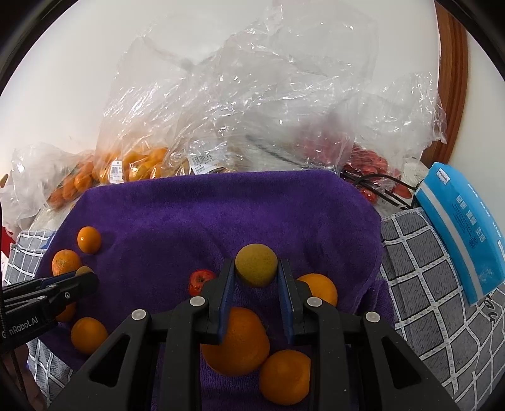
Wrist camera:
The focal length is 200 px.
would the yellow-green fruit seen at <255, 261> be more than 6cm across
No
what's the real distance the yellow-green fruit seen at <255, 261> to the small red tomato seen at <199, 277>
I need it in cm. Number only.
4.7
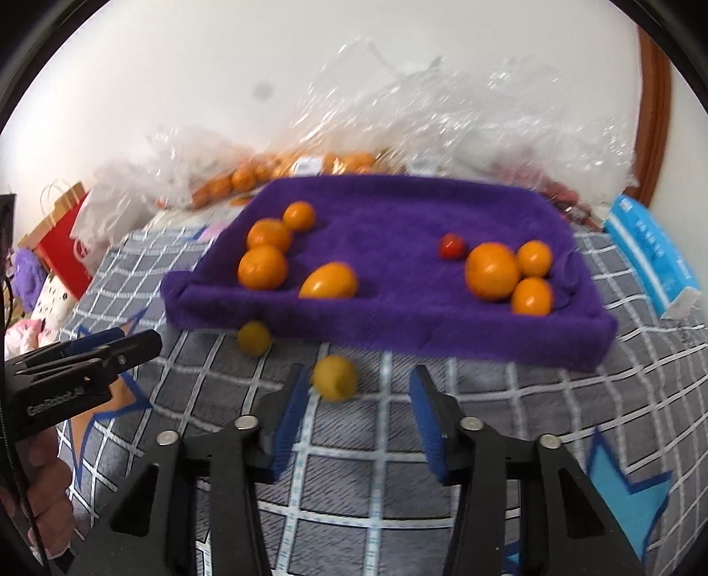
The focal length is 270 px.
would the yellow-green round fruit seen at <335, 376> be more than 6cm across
No
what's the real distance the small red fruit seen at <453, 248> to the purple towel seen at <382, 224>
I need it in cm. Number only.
8.5
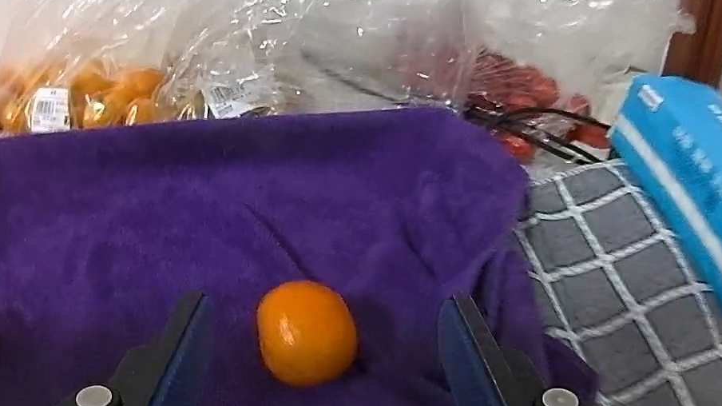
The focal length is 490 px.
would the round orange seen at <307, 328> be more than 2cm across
Yes
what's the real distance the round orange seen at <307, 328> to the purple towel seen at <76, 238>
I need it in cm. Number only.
17.0
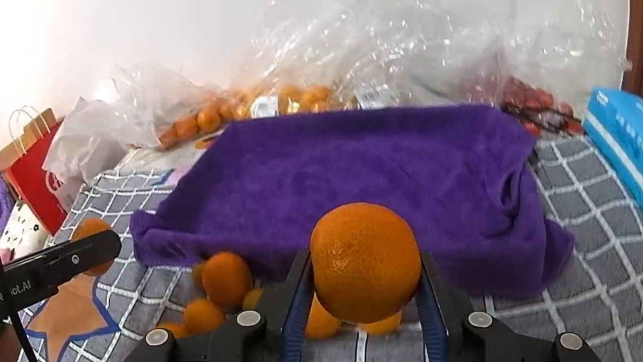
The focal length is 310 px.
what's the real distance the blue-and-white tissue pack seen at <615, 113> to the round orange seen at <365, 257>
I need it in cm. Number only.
30.5
